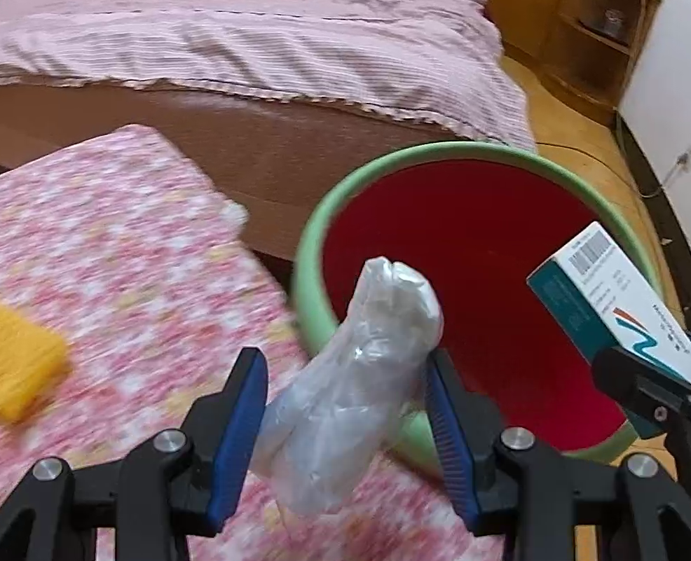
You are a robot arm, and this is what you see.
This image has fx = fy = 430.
the spot at (485, 442) observed depth: 7.7 centimetres.
the spot at (572, 128) vs the spot at (367, 418) farther: The spot at (572, 128).
straight-line distance the spot at (485, 442) to the spot at (183, 139): 71.7 centimetres.
